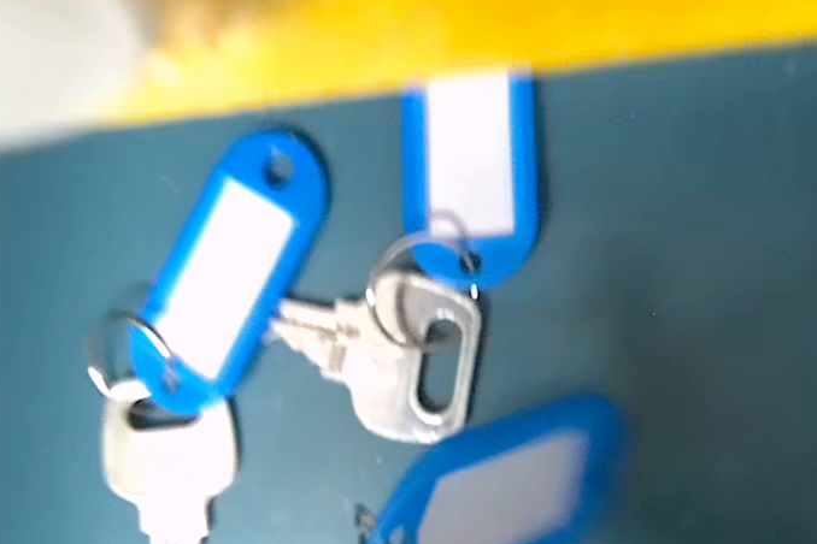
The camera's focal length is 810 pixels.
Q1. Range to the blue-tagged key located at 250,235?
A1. 0.147 m.

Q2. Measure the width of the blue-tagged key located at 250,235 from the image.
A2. I'd say 0.023 m.

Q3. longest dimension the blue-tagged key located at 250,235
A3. 0.053 m or so.

